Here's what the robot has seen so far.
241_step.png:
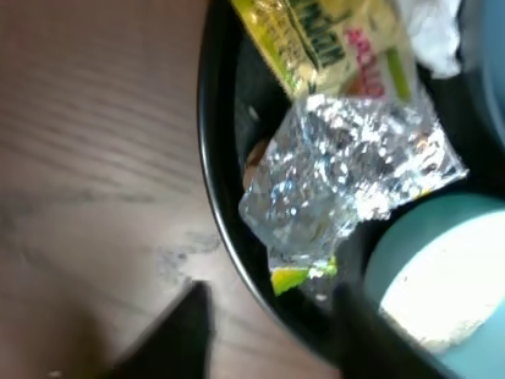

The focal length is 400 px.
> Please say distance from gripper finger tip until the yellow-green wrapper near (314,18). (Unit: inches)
4.2in
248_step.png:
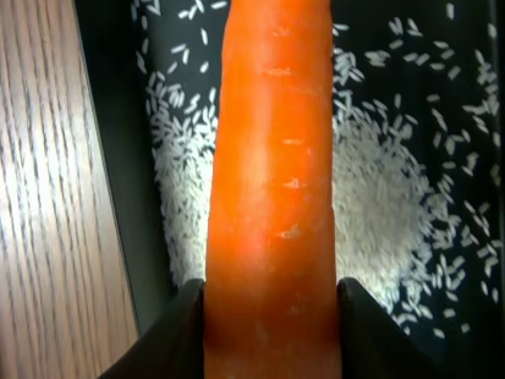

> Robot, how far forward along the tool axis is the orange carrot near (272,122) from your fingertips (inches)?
0.4in
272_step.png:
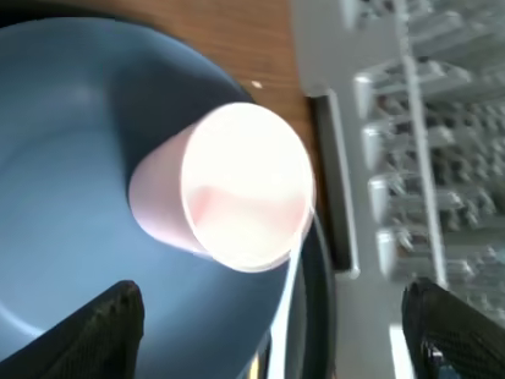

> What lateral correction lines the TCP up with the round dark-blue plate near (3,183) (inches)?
left by 5.2in
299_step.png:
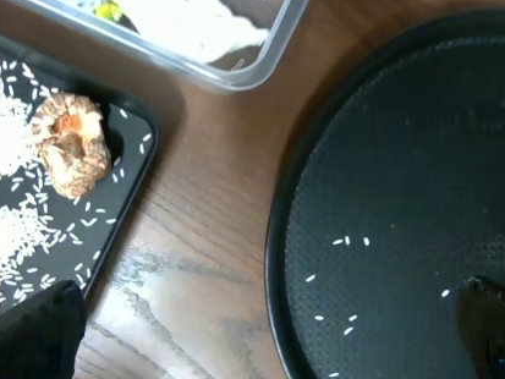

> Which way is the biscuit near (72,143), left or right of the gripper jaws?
left
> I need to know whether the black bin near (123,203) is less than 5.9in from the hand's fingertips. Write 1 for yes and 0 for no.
0
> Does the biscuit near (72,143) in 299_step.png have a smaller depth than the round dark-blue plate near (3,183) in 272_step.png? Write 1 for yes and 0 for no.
0
